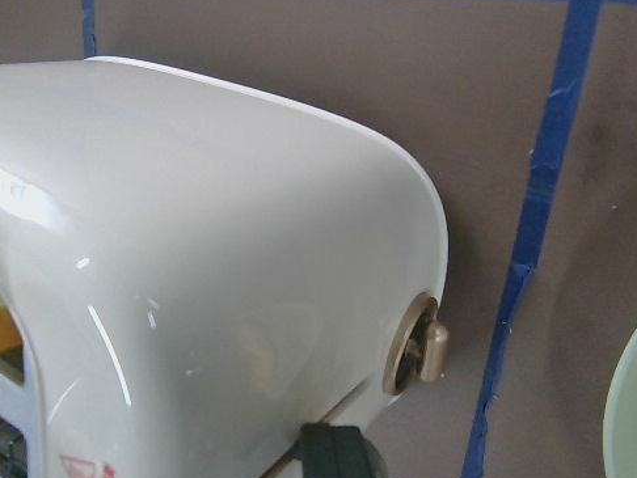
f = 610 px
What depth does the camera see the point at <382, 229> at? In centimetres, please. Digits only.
19.6
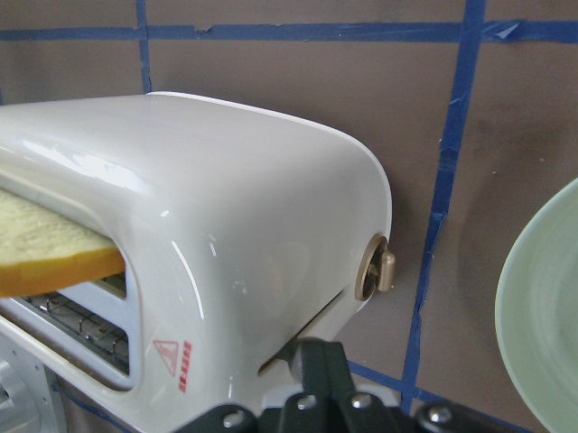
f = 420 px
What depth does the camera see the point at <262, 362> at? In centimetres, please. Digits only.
15.5
